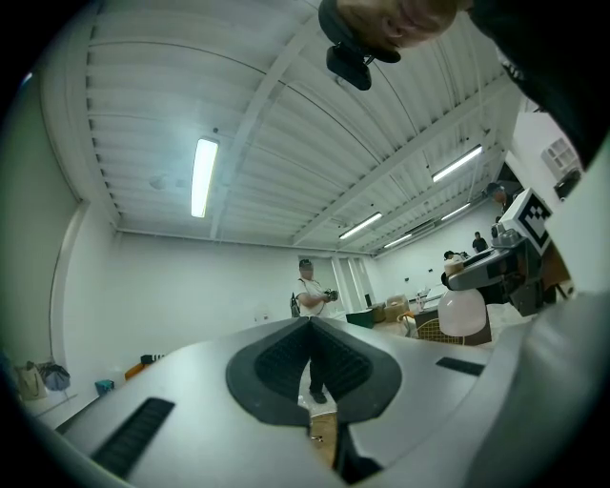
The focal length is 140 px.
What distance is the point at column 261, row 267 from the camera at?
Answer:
317.4cm
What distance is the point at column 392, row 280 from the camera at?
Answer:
497.1cm
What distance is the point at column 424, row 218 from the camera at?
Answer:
407.1cm
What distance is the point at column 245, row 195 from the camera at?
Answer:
207.4cm
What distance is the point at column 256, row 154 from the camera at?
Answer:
150.8cm
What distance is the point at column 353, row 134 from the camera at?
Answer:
149.0cm
